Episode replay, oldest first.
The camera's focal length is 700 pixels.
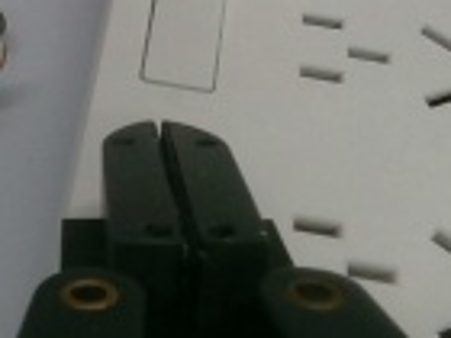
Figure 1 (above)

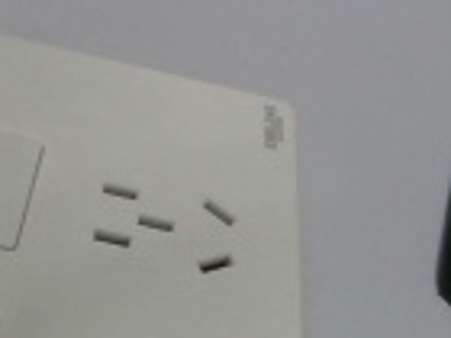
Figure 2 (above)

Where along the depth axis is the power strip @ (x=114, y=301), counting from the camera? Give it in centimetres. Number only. 14.2
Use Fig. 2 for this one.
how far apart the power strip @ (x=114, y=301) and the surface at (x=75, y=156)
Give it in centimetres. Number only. 3.7
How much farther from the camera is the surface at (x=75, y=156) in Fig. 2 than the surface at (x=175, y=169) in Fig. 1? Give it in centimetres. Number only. 6.7
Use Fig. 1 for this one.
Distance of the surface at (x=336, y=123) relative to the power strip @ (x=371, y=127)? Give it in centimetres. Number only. 0.7
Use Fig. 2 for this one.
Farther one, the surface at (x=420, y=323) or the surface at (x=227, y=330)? surface at (x=420, y=323)
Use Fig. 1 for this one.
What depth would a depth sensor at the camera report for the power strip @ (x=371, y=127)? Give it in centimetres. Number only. 13.4
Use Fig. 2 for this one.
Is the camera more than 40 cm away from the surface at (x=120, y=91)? nope
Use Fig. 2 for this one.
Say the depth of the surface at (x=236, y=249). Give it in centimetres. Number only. 16.0
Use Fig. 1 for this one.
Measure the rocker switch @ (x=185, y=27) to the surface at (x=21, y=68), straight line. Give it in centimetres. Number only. 4.2
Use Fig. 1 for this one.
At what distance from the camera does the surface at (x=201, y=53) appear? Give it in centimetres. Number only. 13.3
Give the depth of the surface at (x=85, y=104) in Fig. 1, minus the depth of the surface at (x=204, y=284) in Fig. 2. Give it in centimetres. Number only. -2.5
